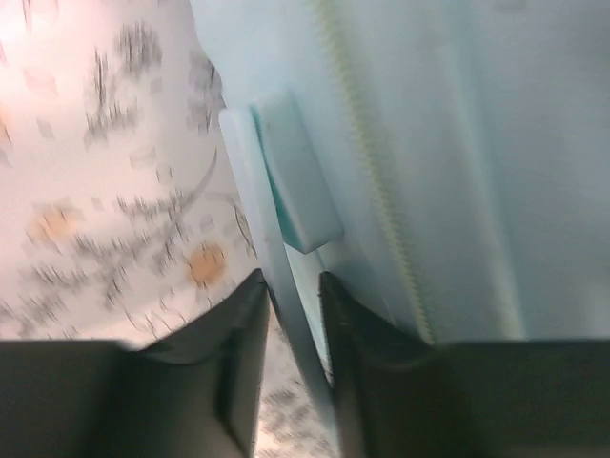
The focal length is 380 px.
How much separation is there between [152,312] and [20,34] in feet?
0.40

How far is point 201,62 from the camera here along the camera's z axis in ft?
0.55

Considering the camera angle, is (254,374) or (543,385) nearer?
(543,385)

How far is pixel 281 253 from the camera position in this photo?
0.409 feet

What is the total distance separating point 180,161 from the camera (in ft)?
0.56

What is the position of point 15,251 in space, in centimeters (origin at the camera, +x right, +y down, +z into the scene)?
(-11.2, 0.8, 14.7)

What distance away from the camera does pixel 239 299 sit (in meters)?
0.11

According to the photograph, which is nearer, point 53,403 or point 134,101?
point 53,403

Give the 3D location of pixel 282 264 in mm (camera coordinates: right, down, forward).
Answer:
(-5, 11, 125)

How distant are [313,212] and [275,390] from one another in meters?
0.13

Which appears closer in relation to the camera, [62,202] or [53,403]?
[53,403]

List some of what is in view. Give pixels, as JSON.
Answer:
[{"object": "thin pale ridge", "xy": [250, 181]}]

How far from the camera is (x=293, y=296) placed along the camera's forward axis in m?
0.13

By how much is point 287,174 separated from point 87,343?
91mm

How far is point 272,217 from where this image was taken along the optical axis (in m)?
0.12

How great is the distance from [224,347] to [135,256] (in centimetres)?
11.1

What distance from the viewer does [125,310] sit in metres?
0.17

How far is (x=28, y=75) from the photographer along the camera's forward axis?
140 millimetres
